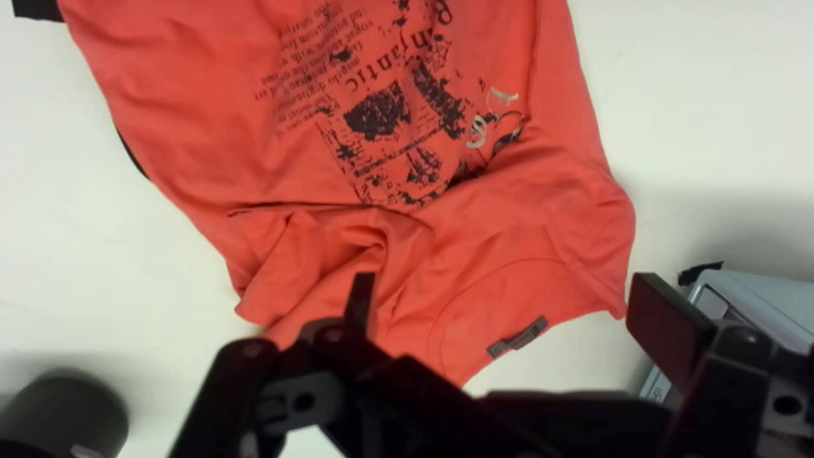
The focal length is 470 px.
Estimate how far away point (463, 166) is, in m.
0.391
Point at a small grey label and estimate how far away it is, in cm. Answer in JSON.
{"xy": [526, 336], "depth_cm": 45.8}
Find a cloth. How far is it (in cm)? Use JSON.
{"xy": [363, 134], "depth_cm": 36.1}
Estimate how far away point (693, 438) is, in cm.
7.4
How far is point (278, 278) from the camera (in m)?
0.389
